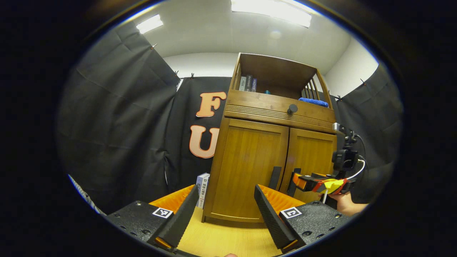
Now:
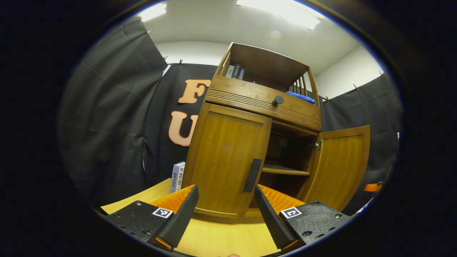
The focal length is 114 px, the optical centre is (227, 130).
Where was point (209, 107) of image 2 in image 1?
[229, 122]
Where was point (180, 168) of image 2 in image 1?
[203, 179]
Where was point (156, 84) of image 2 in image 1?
[172, 100]
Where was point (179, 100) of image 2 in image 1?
[196, 114]
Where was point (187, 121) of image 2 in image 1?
[207, 134]
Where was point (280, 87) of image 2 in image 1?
[292, 93]
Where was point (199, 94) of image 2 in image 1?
[215, 107]
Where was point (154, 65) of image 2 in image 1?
[167, 80]
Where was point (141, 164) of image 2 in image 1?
[163, 176]
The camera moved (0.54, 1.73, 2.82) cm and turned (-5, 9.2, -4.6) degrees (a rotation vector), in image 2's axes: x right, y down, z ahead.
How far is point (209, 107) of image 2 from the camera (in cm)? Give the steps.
Same point in image 1: (229, 122)
Lens distortion: small
With the camera's turn undone = (229, 122) rotated by (5, -9.2, 4.6) degrees = (212, 111)
Disparity in y = 111 − 107 = 4 px, too small to triangulate
Estimated depth ≈ 42.1 cm
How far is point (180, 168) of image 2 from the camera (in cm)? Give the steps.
Same point in image 1: (203, 179)
Lens distortion: too large to triangulate
Estimated depth ≈ 56.2 cm
